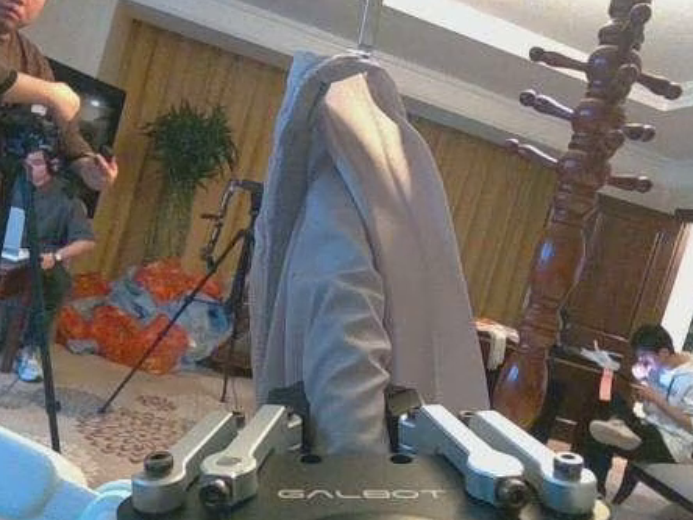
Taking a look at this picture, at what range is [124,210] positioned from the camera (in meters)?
4.705

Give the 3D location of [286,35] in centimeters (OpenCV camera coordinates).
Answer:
(-44.0, -163.5, 442.0)

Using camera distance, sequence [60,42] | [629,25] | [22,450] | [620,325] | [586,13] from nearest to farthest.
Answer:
[22,450] < [629,25] < [586,13] < [60,42] < [620,325]

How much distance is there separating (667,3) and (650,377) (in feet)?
6.848

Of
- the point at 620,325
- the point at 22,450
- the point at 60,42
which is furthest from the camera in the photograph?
the point at 620,325

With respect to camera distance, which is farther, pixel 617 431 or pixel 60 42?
pixel 60 42

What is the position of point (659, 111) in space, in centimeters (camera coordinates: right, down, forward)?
(205.5, -97.8, 412.3)

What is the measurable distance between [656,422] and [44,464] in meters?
3.956

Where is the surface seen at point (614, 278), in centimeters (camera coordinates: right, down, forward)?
(214.9, 15.1, 503.5)

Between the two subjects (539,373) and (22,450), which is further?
(539,373)

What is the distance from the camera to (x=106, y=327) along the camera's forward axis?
3604 millimetres

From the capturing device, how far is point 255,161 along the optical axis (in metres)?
5.029

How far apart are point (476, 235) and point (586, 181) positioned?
4696mm

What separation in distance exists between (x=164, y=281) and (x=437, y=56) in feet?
8.002

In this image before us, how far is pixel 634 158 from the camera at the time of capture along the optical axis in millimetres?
5178

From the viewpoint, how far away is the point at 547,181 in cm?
566.5

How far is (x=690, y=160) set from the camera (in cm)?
509.4

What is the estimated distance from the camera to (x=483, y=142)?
5594 millimetres

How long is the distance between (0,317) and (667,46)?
150.00 inches

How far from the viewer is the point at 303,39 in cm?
443.8

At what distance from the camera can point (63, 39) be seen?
162.65 inches

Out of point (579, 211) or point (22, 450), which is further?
point (579, 211)

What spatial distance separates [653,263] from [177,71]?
13.531 ft
